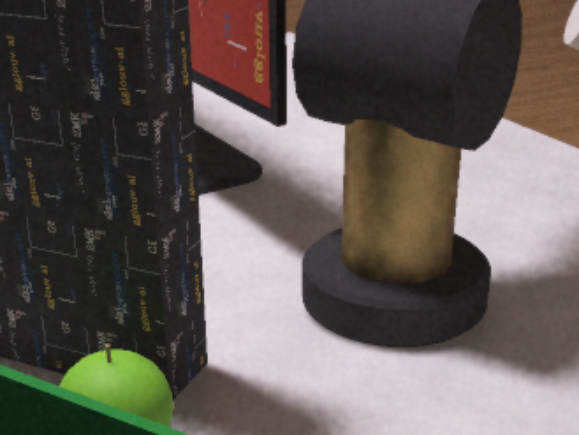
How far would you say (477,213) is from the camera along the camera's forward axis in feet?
2.714

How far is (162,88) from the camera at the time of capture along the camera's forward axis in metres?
0.509

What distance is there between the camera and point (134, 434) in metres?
0.361

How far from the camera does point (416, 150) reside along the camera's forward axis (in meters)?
0.602

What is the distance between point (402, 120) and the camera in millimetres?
586

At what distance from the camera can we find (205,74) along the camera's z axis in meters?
0.772

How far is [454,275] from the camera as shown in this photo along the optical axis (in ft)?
2.136

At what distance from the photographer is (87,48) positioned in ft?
1.634

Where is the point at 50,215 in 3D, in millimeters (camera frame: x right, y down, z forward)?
(-140, -1, 554)

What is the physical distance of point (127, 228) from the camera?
0.534 meters
